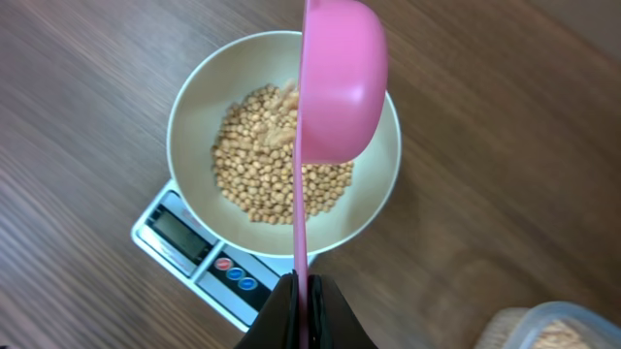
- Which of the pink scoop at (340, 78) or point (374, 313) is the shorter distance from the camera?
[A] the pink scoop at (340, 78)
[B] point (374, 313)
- A
